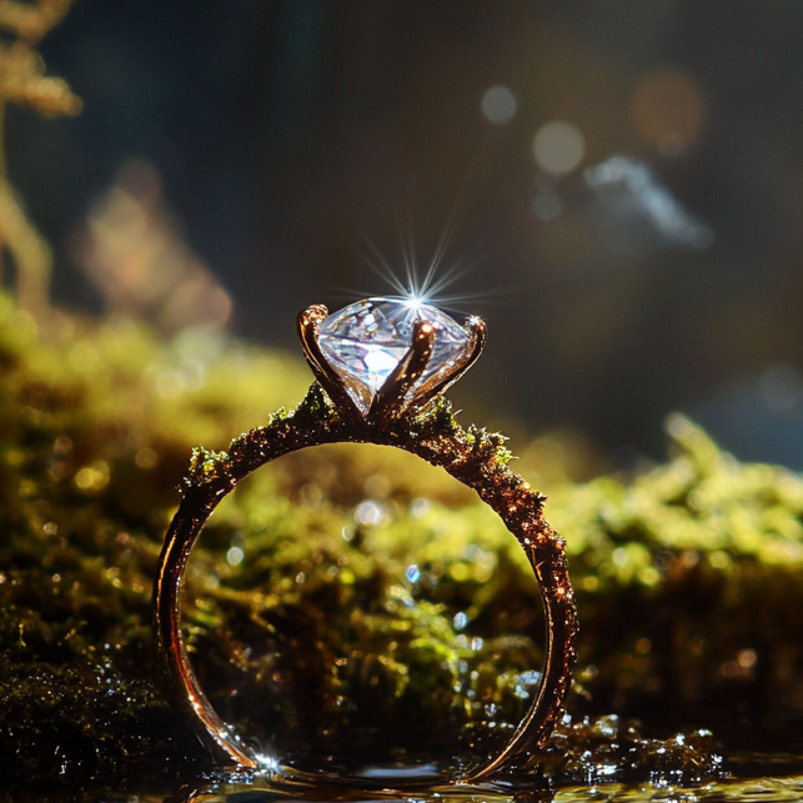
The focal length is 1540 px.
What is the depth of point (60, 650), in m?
0.08
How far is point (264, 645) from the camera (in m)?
0.09
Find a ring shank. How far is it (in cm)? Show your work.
Position in the image: (423, 447)
Endpoints: (166, 543), (566, 578)
Apparent size = √((566 - 166)² + (578 - 543)²) = 402 px
Physical size ≈ 2.0 cm
Depth = focal length × physical size / apparent size = 1540 × 2.0 / 402 = 7.7 cm
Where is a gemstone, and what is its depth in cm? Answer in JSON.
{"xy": [385, 342], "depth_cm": 7.7}
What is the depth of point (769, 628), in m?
0.10
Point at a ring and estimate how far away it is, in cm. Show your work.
Position in the image: (392, 413)
Endpoints: (266, 766), (400, 301)
Apparent size = √((400 - 266)² + (766 - 301)²) = 484 px
Physical size ≈ 2.4 cm
Depth = focal length × physical size / apparent size = 1540 × 2.4 / 484 = 7.6 cm
